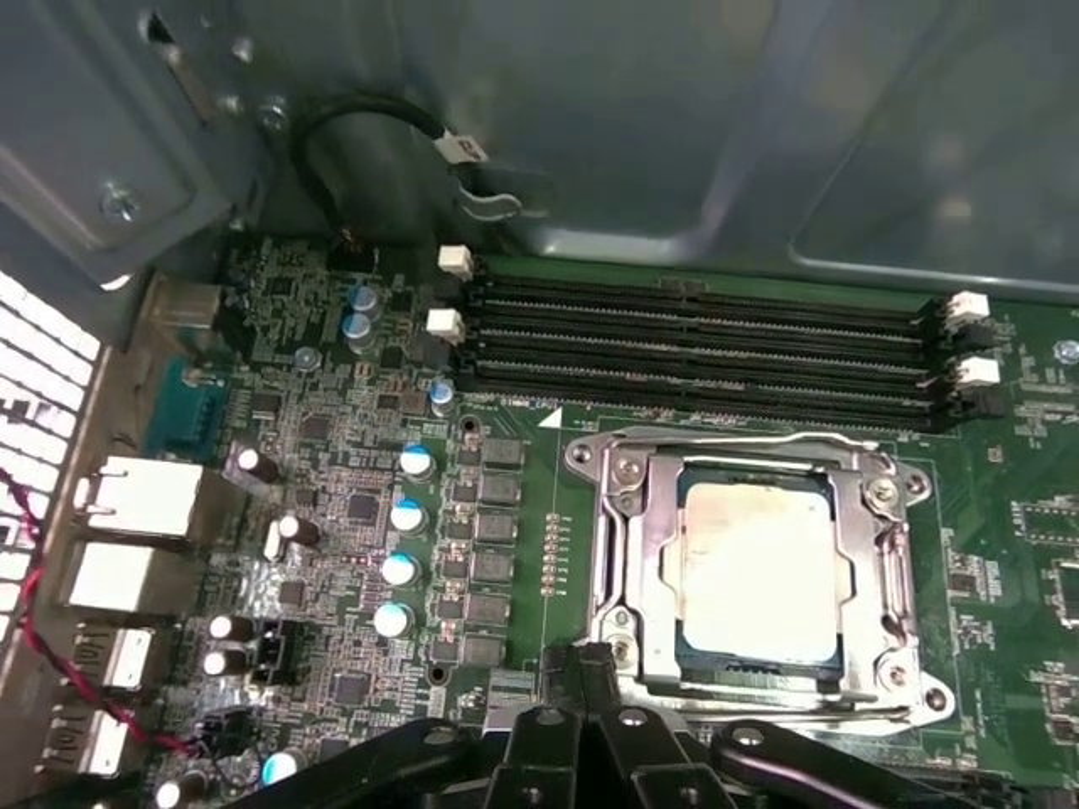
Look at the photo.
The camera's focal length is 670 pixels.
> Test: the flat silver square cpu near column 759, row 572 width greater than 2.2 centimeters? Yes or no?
yes
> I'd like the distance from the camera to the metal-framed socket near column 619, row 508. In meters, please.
roughly 0.180 meters
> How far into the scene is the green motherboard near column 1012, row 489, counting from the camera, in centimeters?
roughly 18.9 centimeters
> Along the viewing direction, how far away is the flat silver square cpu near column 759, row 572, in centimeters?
roughly 17.2 centimeters
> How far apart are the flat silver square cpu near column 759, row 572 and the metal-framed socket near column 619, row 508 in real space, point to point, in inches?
roughly 1.5 inches
